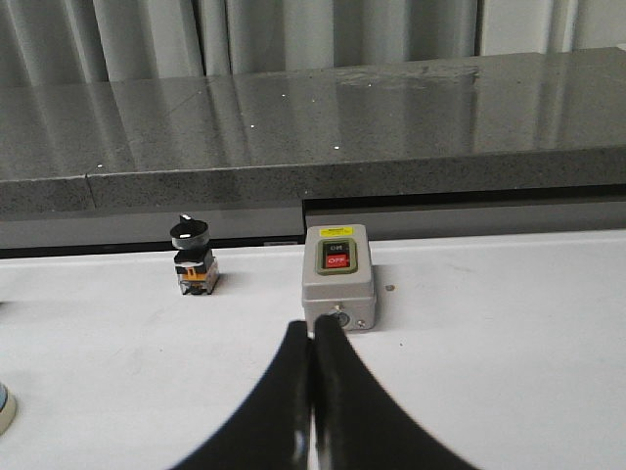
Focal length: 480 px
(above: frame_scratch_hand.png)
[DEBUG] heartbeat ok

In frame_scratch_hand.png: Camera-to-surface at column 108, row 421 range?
33.4 centimetres.
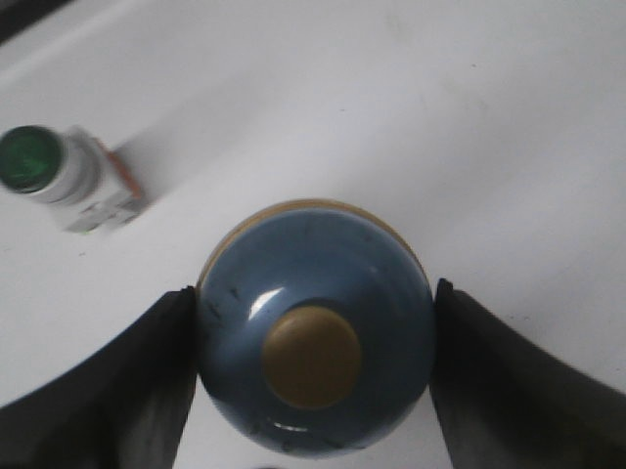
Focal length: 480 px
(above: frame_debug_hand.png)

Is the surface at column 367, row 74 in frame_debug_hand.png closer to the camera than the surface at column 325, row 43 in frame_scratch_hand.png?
Yes.
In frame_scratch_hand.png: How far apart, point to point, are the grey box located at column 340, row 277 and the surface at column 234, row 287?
13.4 centimetres.
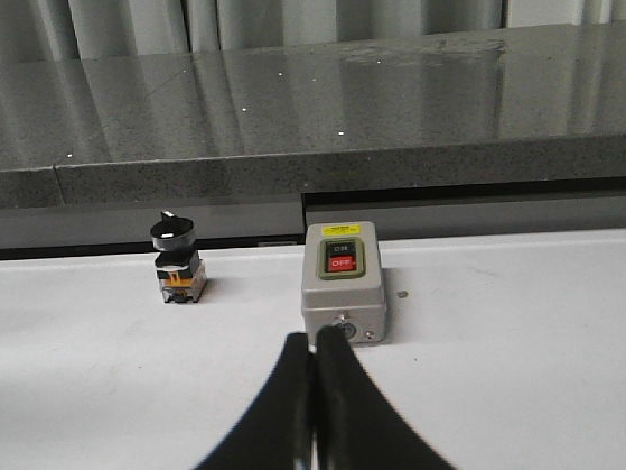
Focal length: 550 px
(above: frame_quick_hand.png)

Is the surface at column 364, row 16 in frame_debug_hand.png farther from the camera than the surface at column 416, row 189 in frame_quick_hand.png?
No.
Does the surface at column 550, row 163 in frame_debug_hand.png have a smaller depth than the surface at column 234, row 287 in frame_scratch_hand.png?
Yes.
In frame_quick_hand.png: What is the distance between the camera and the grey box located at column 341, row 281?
38.2 centimetres.
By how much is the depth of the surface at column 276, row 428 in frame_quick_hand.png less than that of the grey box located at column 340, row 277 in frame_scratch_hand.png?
30.4 centimetres.
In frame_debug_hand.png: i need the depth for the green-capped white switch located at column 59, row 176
17.7 centimetres.
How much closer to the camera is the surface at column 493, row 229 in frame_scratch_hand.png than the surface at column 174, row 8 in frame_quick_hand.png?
49.3 centimetres.
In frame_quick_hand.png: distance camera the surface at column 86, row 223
53.9 centimetres.
